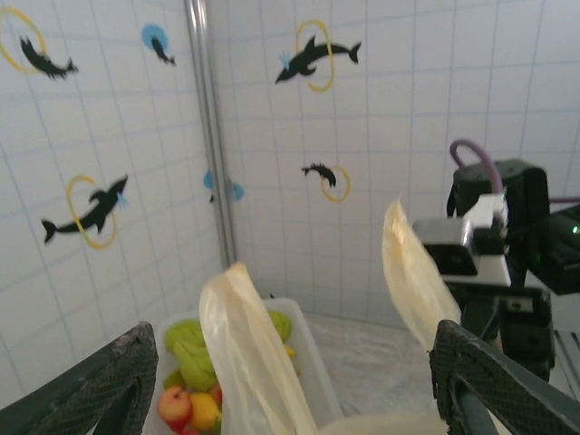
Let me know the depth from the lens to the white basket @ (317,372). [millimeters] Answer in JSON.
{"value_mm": 524}

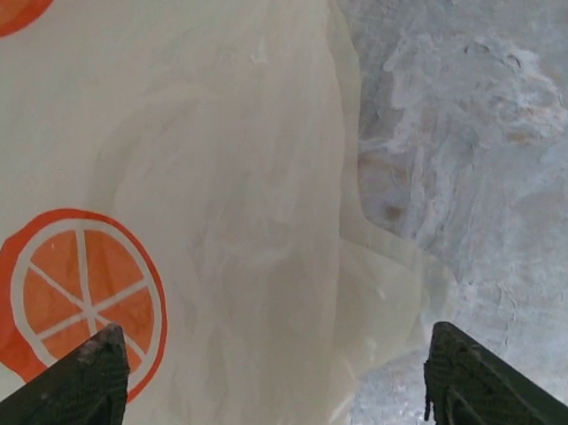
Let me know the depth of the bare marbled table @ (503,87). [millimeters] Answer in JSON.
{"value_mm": 124}

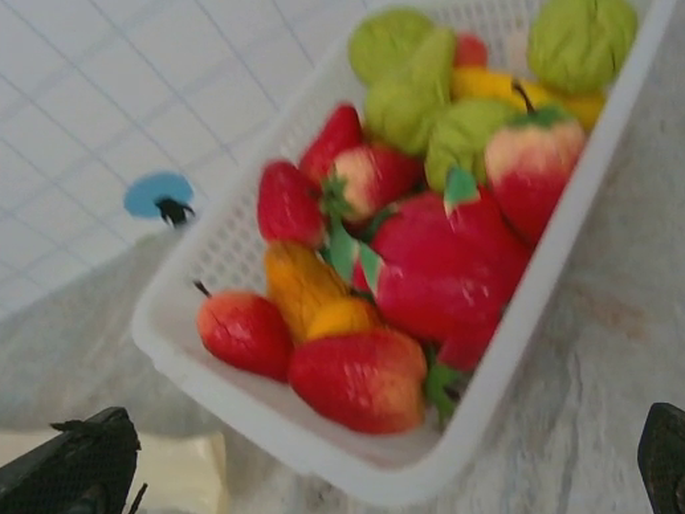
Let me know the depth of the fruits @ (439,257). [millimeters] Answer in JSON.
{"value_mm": 264}

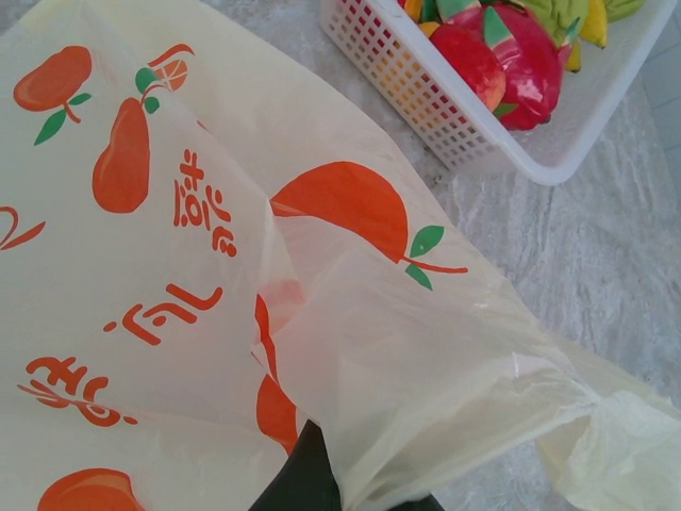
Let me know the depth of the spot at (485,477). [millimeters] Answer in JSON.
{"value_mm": 359}

